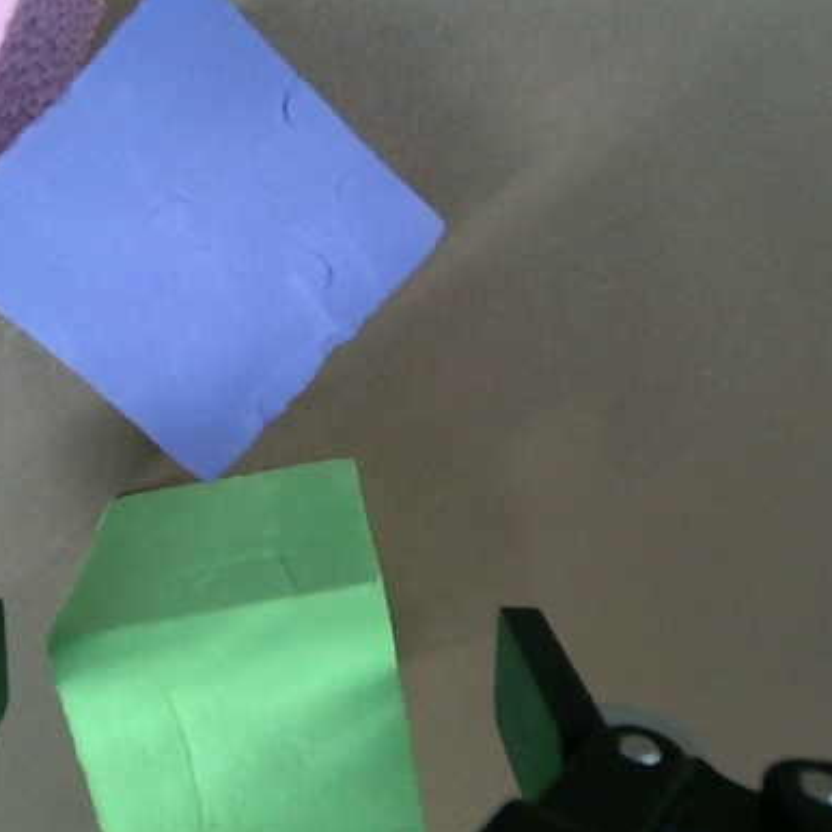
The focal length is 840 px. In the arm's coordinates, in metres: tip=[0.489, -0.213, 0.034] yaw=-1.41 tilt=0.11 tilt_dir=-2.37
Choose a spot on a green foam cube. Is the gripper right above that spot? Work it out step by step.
Green foam cube: pixel (238, 658)
Spot straight below the gripper: (251, 648)
Offset right in the image ≈ -0.002 m
Offset up in the image ≈ 0.011 m
Image right, in the arm's axes = (cos(yaw), sin(yaw)) = (cos(-1.41), sin(-1.41)) = (0.160, -0.987)
Image up, in the arm's axes = (-sin(yaw), cos(yaw)) = (0.987, 0.160)
Move = offset right × image right + offset up × image up = -0.002 × (0.160, -0.987) + 0.011 × (0.987, 0.160) = (0.011, 0.004) m
New position = tip + move = (0.489, -0.213) + (0.011, 0.004) = (0.500, -0.209) m
Length of the move = √(0.011² + 0.004²) = 0.012 m
Lined up (within 0.02 m)? 0.012 < 0.02, so yes
